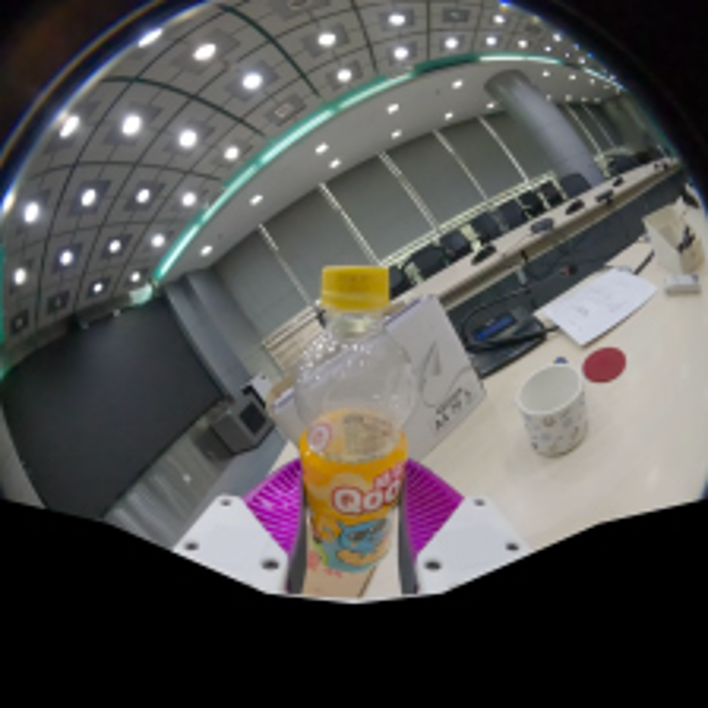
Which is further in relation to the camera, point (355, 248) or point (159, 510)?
point (355, 248)

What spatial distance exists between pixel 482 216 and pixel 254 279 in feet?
14.651

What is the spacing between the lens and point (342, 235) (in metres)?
4.739

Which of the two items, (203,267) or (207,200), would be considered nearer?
(207,200)

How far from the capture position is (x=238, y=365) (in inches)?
169.21

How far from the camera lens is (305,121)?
2.393m

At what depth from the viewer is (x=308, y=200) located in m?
4.565

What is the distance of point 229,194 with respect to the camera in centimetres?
290.6

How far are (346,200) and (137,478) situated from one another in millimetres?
5485

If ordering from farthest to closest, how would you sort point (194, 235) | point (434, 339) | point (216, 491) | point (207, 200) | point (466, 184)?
point (466, 184), point (194, 235), point (216, 491), point (207, 200), point (434, 339)

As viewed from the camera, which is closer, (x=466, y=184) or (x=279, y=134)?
(x=279, y=134)

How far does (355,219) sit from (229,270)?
2626 millimetres

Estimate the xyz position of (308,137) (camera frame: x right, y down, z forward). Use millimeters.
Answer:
(-577, -2691, 2617)

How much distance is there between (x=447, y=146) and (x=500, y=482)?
20.134ft

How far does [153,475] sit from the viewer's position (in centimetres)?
241.2

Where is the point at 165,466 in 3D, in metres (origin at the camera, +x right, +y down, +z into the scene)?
(-2.375, 1.426, 2.642)

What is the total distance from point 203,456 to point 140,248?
290.9 cm

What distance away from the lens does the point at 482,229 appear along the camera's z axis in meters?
4.309

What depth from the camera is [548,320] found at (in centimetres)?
52.3

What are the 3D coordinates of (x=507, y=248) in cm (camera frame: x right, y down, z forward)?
(101.4, -69.6, 153.4)

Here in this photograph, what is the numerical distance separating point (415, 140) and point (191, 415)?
6313 mm

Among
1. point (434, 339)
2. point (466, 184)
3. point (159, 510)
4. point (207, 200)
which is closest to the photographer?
point (434, 339)

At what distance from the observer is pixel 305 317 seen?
5.099 m
